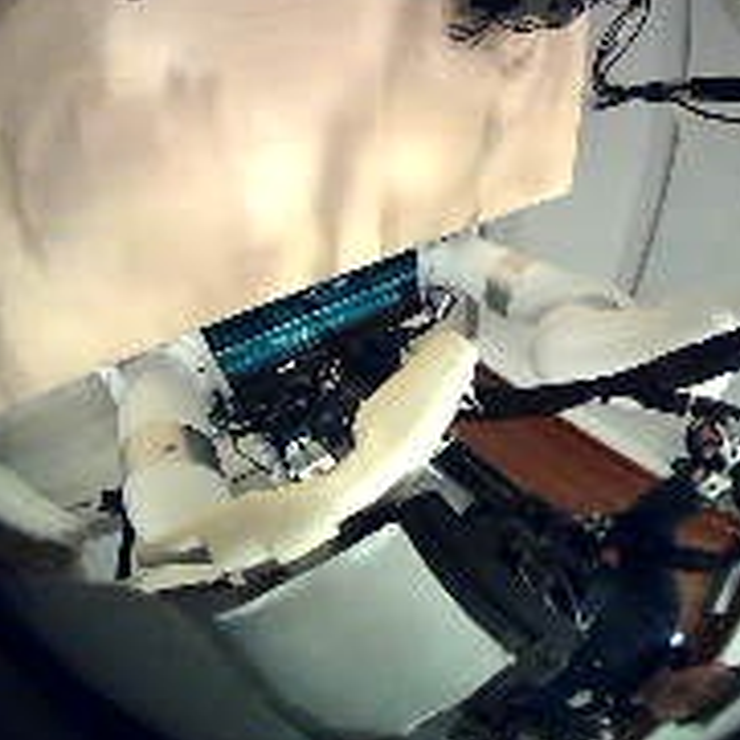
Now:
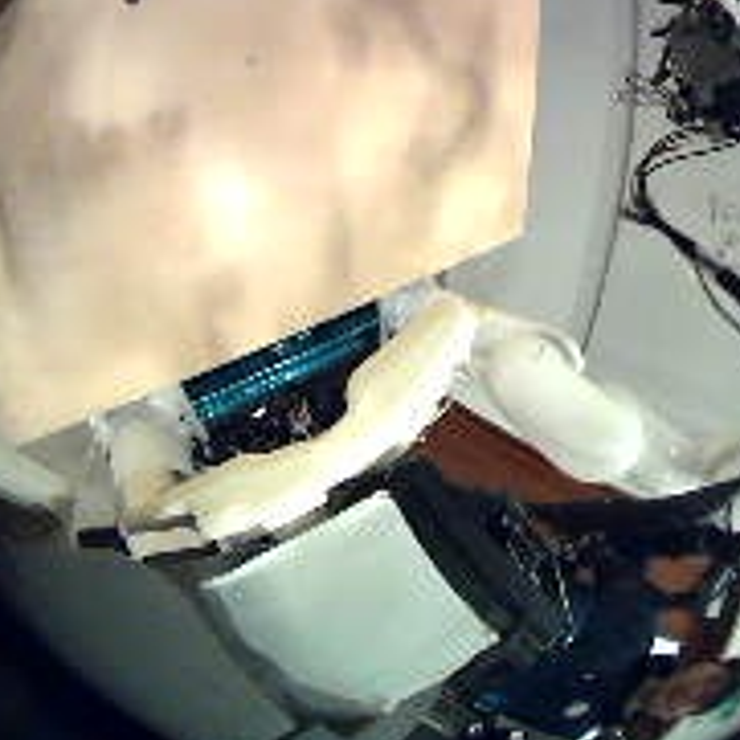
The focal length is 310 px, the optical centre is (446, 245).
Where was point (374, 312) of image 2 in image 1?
[413, 262]
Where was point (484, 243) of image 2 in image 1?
[531, 195]
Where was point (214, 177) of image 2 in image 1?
[241, 117]
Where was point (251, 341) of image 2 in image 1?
[278, 288]
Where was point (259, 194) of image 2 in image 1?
[290, 135]
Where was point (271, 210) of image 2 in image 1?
[303, 153]
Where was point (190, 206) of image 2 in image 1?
[214, 148]
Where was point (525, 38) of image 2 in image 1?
out of view
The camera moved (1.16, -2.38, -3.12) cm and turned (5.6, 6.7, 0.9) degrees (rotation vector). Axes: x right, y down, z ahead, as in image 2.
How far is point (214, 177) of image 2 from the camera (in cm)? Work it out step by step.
Match in image 1: (241, 117)
Lens distortion: too large to triangulate
Depth by eye: about 24.8 cm
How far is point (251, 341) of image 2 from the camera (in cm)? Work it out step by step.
Match in image 1: (278, 288)
Lens distortion: too large to triangulate
Depth by eye: about 31.5 cm
